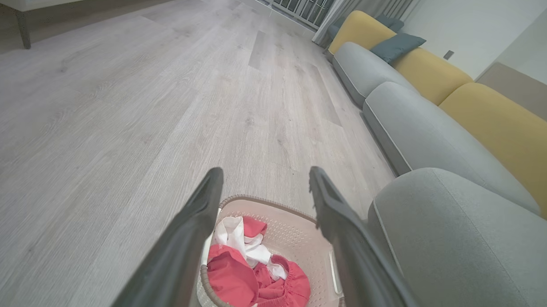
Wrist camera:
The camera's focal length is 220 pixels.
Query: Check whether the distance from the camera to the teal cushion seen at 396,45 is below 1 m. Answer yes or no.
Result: no
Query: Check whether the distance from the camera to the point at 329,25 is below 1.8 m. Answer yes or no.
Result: no
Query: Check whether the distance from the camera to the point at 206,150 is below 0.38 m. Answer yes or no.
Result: no
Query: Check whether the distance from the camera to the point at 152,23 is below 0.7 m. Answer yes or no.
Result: no
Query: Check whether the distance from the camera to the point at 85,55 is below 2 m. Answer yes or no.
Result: yes
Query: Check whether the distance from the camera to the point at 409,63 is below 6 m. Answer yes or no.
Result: yes
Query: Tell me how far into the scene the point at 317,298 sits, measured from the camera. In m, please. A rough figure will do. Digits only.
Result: 0.5
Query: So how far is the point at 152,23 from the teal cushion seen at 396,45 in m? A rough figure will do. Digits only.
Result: 2.5
